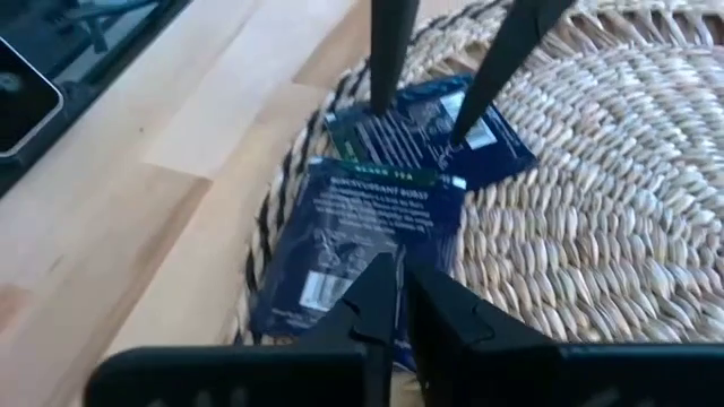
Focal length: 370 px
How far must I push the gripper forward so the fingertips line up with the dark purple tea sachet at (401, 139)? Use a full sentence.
Moving straight along its axis, the tool tip reaches the level of the dark purple tea sachet at (401, 139) after 0.067 metres.

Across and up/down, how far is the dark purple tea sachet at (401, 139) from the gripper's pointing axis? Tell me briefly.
Shift 0.004 metres right and 0.026 metres up.

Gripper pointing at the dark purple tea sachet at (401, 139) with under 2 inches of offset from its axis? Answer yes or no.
yes

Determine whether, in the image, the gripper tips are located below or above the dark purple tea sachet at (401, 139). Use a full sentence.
The gripper tips appear below the dark purple tea sachet at (401, 139) in the image.

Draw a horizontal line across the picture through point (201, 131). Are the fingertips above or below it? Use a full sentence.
In the picture, the fingertips are below point (201, 131).

